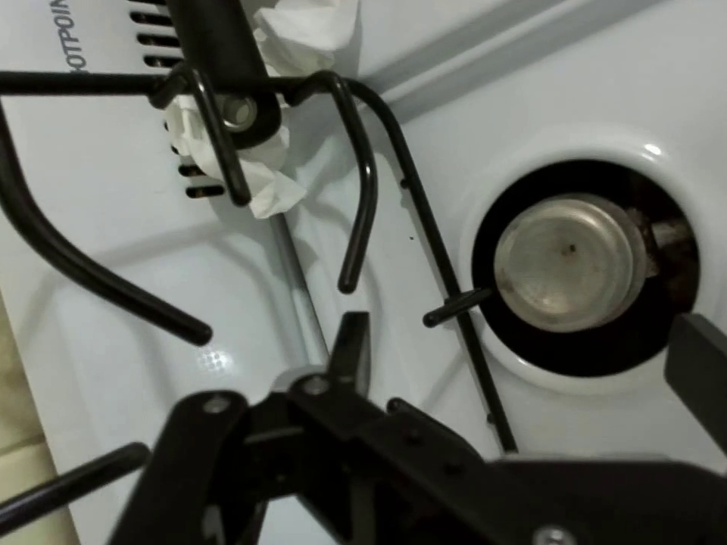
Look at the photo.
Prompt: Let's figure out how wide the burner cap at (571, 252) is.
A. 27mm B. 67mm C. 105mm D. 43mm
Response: B

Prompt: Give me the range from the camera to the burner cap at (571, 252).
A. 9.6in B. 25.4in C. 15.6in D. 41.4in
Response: A

